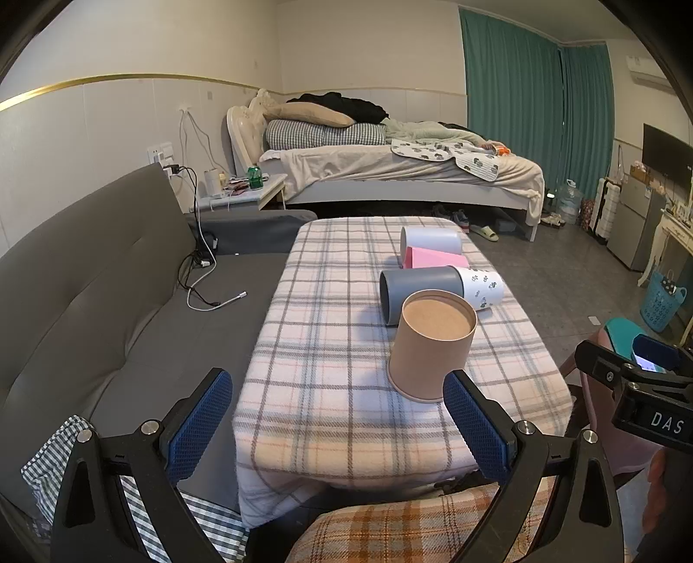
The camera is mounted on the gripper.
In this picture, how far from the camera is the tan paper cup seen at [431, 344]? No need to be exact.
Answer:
21 cm
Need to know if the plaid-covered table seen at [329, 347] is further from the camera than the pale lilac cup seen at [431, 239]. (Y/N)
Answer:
N
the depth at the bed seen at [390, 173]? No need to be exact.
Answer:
149 cm
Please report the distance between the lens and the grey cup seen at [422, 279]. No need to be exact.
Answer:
31 cm
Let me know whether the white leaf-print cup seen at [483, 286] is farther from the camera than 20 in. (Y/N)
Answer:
N
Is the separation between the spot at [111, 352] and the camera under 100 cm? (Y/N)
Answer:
Y
